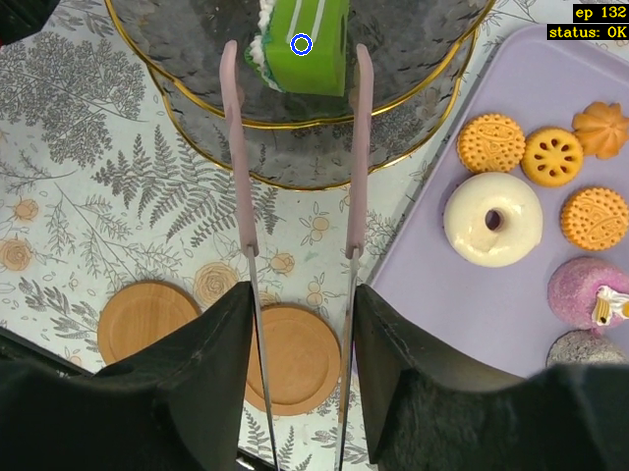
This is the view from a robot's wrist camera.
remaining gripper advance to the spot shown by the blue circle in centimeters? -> 9.5 centimetres
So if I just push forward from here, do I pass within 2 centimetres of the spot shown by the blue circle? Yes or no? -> no
